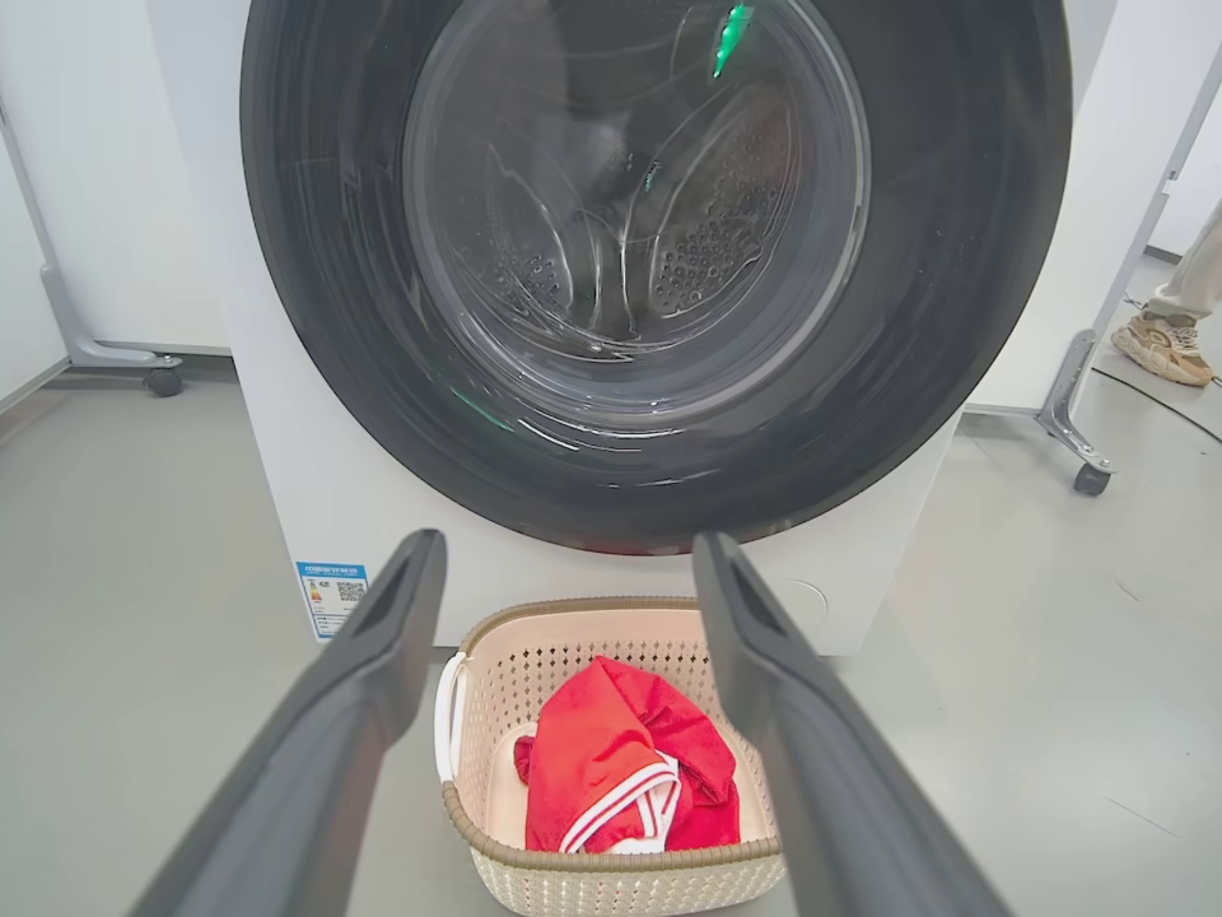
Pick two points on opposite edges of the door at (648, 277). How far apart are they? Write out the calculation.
Physical size ~ 45.5 cm
Edge pixels: (273, 277), (1036, 277)
Size in pixels = 1036 - 273 = 763 px
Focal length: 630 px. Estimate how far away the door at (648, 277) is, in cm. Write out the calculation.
Depth = focal length * physical size / size in pixels = 630 * 45.5 / 763 = 37.6 cm
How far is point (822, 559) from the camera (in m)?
0.567
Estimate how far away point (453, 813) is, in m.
0.363
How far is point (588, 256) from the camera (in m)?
0.469
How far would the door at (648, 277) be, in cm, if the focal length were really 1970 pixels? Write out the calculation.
Depth = focal length * physical size / size in pixels = 1970 * 45.5 / 763 = 117.5 cm
